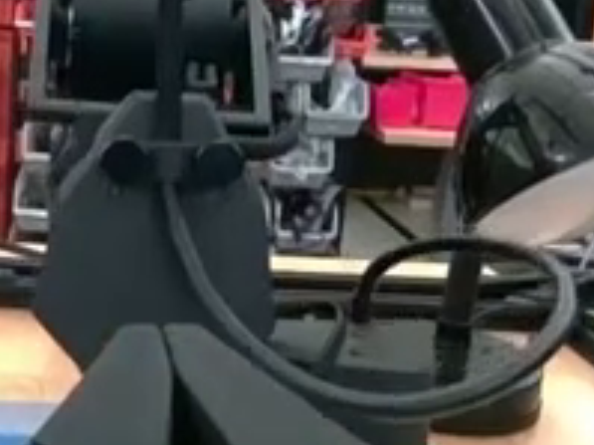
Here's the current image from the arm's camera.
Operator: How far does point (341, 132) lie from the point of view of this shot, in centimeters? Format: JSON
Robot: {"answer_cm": 228.2}
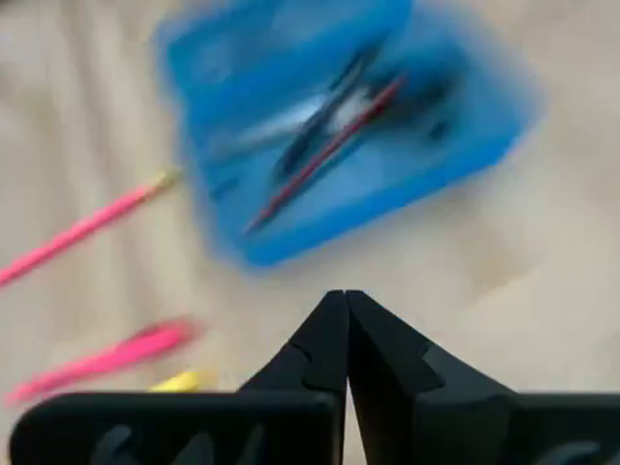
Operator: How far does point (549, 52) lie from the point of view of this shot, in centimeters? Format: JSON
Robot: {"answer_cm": 30.0}
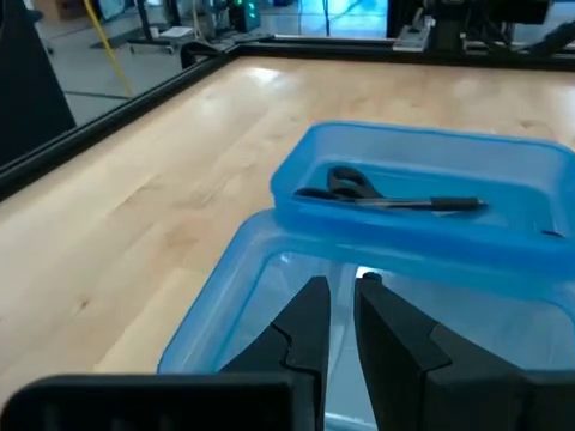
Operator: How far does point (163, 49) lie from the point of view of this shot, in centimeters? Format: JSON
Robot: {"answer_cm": 432.0}
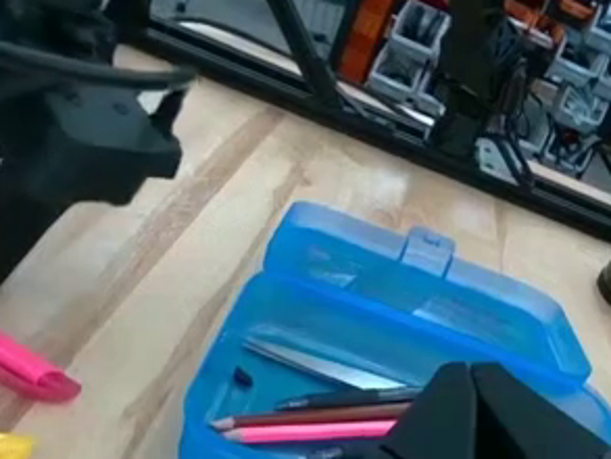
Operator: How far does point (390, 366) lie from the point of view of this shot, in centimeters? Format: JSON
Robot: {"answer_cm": 38.3}
